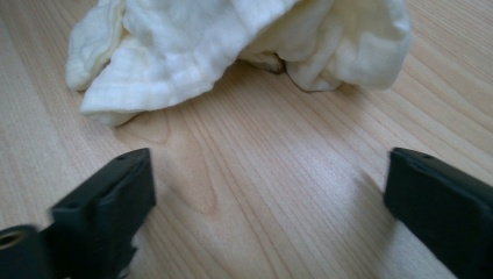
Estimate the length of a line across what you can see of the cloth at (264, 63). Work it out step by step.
Real size ≈ 14.5 cm
Edges: (66, 63), (401, 63)
Apparent size = 401 − 66 = 335 px
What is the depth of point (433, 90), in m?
0.121
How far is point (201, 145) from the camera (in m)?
0.107
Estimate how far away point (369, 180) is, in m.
0.101
